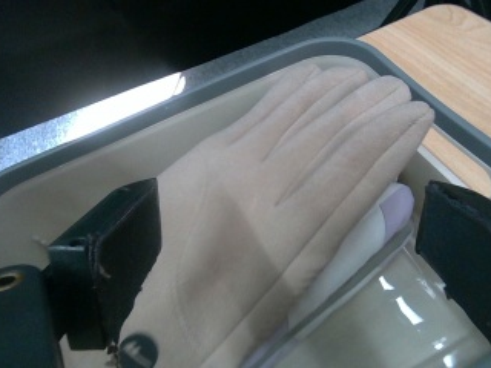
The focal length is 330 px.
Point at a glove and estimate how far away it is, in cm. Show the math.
Location: (333, 123)
Endpoints: (152, 337), (361, 70)
Span in the image = sqrt((361 - 152)^2 + (337 - 70)^2) = 339 px
Physical span ≈ 17.4 cm
Distance from the camera = focal length * physical span / span in the image = 330 * 17.4 / 339 = 16.9 cm
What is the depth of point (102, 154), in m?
0.21
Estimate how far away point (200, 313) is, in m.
0.14
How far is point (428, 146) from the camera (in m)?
0.20
